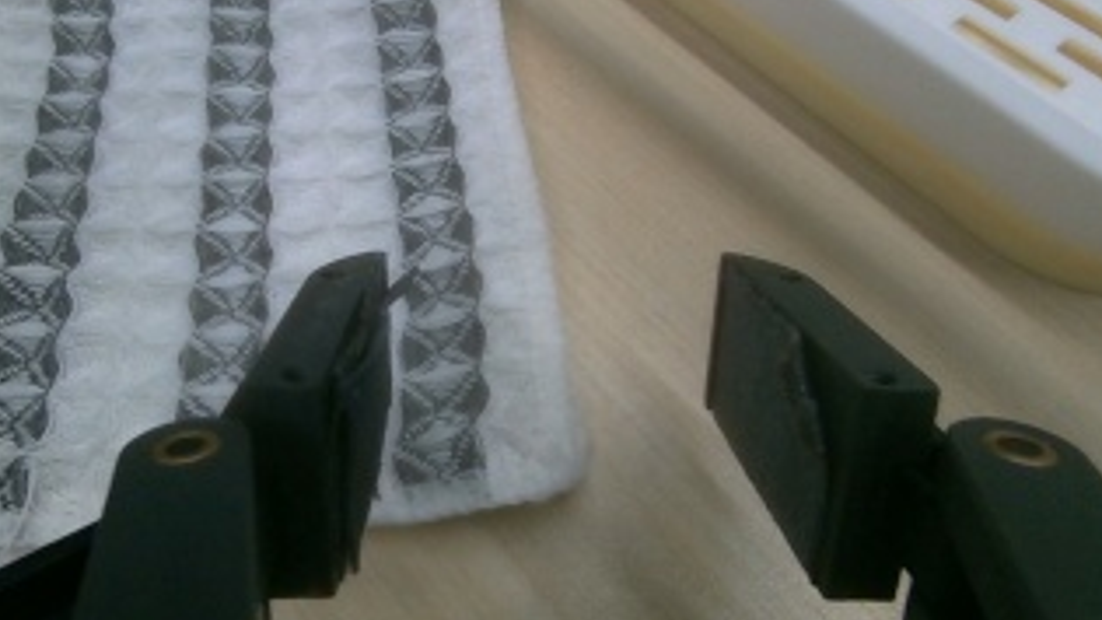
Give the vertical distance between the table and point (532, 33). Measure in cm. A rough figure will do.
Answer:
0 centimeters
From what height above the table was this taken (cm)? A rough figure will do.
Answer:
12 centimeters
